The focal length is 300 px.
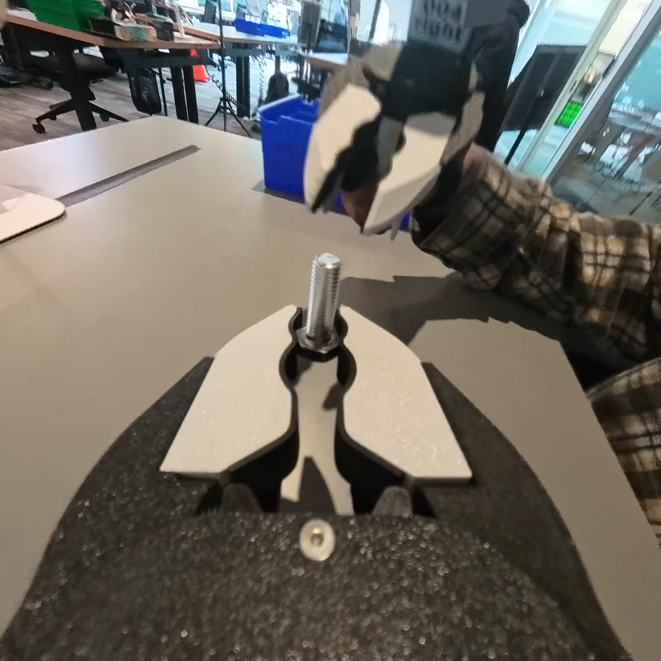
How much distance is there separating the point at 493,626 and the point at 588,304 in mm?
369

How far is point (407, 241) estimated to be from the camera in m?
0.446

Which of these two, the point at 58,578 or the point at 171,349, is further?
the point at 171,349

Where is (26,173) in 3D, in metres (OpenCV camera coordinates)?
(-0.394, -0.204, 0.378)

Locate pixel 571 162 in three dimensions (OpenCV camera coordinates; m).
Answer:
(2.671, -1.872, 3.456)

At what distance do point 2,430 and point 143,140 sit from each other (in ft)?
1.876

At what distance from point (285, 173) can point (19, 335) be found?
387 millimetres

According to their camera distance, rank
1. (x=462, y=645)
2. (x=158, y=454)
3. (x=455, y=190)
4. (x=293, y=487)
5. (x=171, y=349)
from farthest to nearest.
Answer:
(x=455, y=190) > (x=171, y=349) > (x=293, y=487) > (x=158, y=454) > (x=462, y=645)

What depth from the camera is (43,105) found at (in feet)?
8.884

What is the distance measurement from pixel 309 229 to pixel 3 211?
33.4 centimetres

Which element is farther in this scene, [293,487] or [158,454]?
[293,487]

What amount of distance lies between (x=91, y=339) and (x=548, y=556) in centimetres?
27.9

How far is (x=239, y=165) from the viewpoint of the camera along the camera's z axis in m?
0.541

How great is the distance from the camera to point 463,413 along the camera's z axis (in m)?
0.079

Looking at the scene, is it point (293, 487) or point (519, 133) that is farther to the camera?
point (519, 133)

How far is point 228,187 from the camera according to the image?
0.465 metres

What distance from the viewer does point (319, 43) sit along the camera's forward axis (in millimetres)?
3360

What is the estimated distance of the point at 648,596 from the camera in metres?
0.177

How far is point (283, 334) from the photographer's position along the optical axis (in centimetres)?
10.5

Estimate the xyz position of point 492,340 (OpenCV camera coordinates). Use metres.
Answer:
(0.167, 0.010, 0.319)

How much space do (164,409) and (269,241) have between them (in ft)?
1.069

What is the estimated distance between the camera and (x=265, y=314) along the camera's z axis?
0.918ft

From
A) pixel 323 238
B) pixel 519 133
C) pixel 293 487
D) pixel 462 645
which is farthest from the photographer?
pixel 519 133
